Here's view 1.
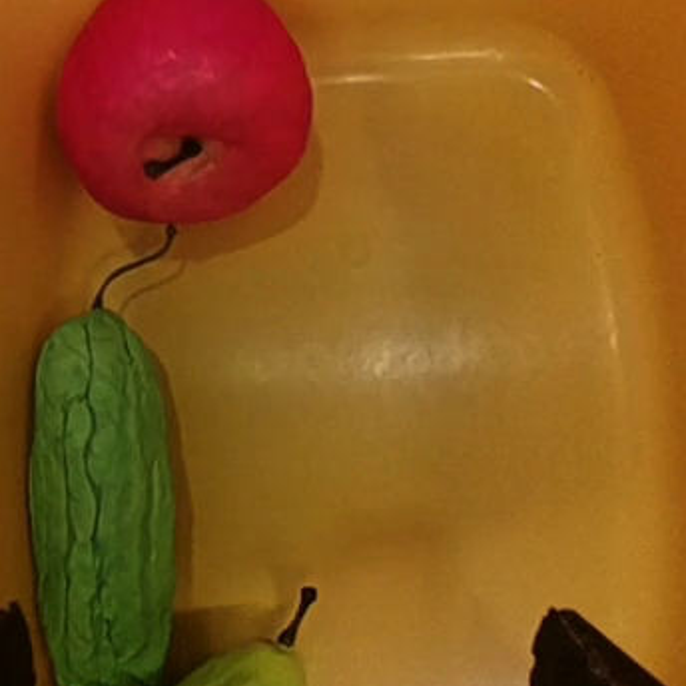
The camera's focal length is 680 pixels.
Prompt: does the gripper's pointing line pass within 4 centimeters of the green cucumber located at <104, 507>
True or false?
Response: False.

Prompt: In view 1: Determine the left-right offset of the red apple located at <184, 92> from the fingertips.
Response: Left: 2.4 centimeters.

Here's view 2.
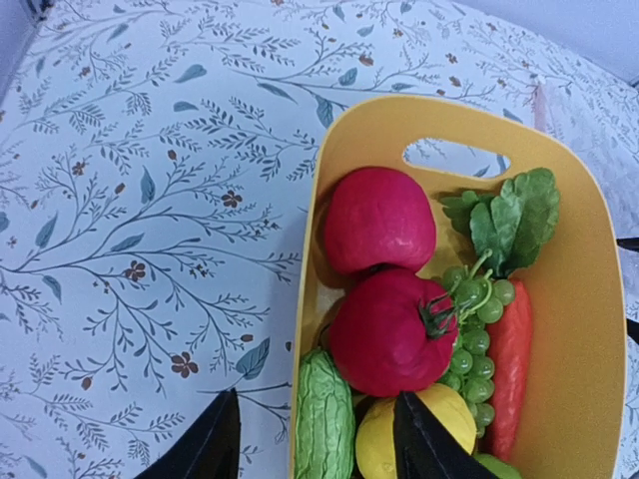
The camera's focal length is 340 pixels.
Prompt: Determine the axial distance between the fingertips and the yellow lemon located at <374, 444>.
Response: 3.9 centimeters.

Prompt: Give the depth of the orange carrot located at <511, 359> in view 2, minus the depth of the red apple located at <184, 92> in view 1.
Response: 5.6 centimeters.

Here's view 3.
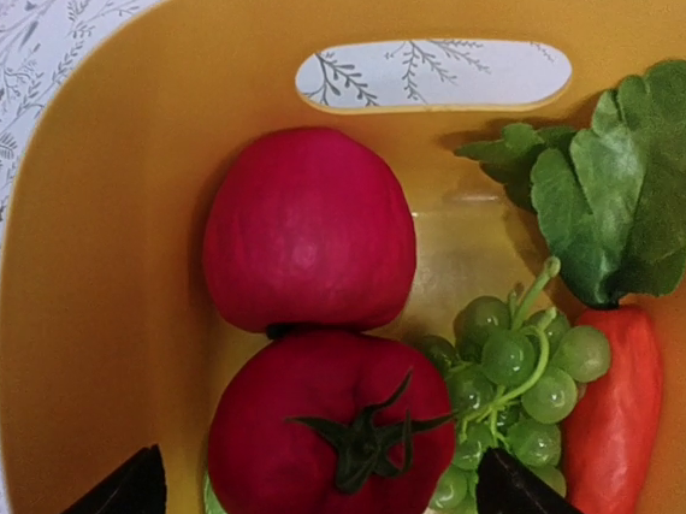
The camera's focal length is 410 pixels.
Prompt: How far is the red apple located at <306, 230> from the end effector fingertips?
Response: 6.5 centimeters.

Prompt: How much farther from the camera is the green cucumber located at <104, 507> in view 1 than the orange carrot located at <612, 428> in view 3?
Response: 5.4 centimeters.

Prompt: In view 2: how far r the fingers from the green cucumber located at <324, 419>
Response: 10.4 centimeters.

